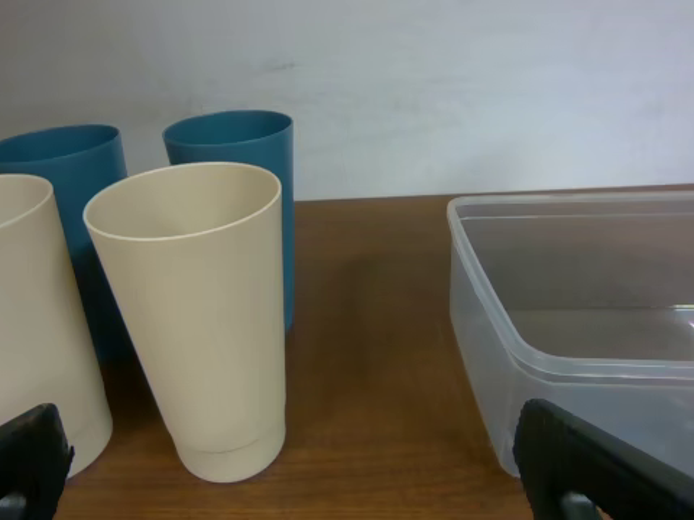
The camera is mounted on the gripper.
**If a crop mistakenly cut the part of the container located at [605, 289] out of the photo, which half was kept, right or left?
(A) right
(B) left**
B

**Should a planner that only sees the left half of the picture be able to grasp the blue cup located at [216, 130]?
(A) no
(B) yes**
B

